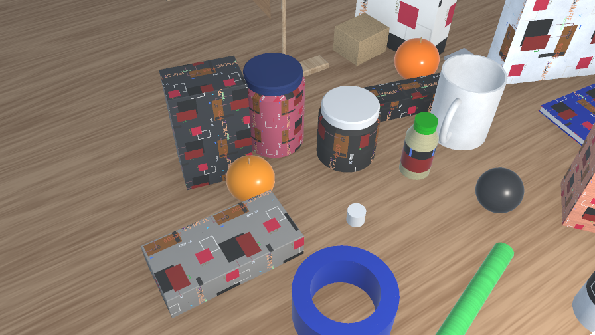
Depth-wise, the jar located at (275,104) or the box located at (360,38): which comes first?
=> The jar.
Is pixel (560,20) out past 20 in from the camera? Write 1 for yes and 0 for no.
=> 1
Can you estimate how far the box located at (360,38) is from the jar located at (275,104)?
=> Approx. 10.9 in.
quick q: pixel (258,78) under 10 in from the cam? Write 1 for yes and 0 for no.
=> 0
How far does the camera sit from pixel (358,272)?
=> Approx. 24.0 in.
Do you think the cap located at (356,215) or pixel (491,20) is closer to the camera?
=> The cap located at (356,215).
